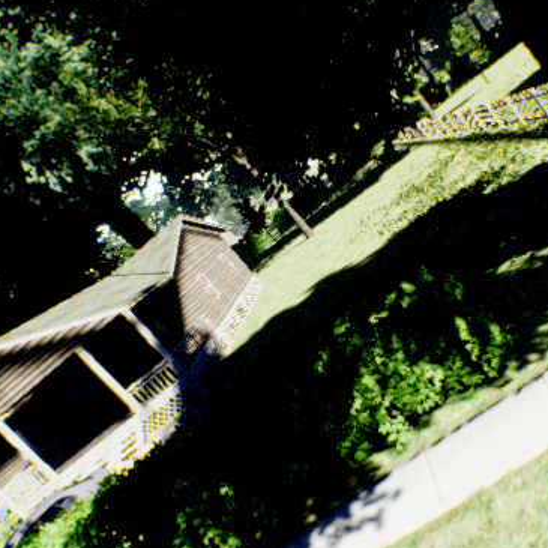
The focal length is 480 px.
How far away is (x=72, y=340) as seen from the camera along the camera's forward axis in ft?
61.6

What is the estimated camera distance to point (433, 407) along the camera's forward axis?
7.21m

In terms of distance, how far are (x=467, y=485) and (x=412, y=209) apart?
51.5 feet

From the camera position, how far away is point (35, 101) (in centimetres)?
3114

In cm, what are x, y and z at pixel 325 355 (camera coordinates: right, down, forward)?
(75, 114, 673)

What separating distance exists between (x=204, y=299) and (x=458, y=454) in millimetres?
19235

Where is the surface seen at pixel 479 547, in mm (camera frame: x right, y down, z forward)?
(2024, 2662, 4581)

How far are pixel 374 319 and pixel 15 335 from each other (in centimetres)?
1688

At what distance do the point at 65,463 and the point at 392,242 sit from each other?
58.8 ft

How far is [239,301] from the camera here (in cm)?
2798

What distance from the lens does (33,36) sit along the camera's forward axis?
128 feet

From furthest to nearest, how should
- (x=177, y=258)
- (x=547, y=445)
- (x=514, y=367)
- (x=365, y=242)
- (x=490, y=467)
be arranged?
(x=177, y=258) > (x=365, y=242) > (x=514, y=367) > (x=490, y=467) > (x=547, y=445)

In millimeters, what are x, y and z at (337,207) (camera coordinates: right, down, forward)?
(5727, -5827, 41851)

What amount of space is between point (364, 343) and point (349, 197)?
120 feet

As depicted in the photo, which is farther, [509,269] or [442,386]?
[509,269]

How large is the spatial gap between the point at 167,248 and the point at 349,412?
1895 centimetres

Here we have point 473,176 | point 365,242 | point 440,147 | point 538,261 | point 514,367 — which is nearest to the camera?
point 514,367

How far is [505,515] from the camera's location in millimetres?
4647

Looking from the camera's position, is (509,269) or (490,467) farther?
(509,269)

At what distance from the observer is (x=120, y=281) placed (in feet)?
81.4

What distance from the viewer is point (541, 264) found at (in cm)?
831

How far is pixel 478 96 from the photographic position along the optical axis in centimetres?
3586

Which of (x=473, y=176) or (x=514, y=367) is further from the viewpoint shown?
(x=473, y=176)
